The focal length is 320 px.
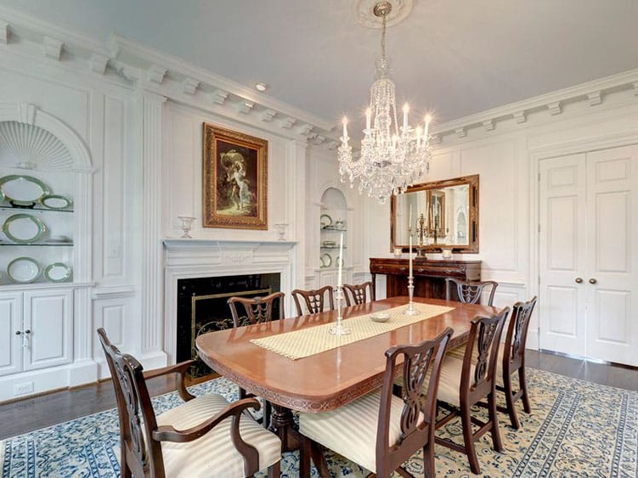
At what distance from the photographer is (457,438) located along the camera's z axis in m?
2.15

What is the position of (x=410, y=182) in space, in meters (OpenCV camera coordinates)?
(0.77, -0.47, 2.74)

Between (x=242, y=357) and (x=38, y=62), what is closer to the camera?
(x=242, y=357)

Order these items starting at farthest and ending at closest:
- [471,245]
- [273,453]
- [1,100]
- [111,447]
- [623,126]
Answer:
[471,245] → [623,126] → [1,100] → [111,447] → [273,453]

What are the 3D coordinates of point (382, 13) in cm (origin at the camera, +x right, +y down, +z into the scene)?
(47, -167, 239)

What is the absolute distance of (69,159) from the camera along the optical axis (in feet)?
9.52

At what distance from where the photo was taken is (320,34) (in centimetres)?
266

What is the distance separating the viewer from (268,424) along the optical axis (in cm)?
202

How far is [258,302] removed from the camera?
8.21 feet

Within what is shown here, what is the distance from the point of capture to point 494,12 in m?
2.42

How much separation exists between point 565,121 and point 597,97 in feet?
1.28

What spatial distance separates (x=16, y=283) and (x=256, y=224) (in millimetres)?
2339

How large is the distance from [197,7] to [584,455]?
12.9 feet

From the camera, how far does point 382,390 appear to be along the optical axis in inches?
50.7

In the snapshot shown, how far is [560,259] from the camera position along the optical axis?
13.0 ft

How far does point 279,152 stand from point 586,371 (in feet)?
14.1

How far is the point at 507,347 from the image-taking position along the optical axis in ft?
7.35

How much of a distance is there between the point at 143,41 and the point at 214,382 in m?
3.14

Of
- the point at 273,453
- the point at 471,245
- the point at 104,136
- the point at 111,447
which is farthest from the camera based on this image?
the point at 471,245

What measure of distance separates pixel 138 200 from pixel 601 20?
4.19m

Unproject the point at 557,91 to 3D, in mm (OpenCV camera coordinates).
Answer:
(2663, -1655, 3704)

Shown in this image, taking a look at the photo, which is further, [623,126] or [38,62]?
[623,126]

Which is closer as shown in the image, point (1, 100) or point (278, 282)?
point (1, 100)
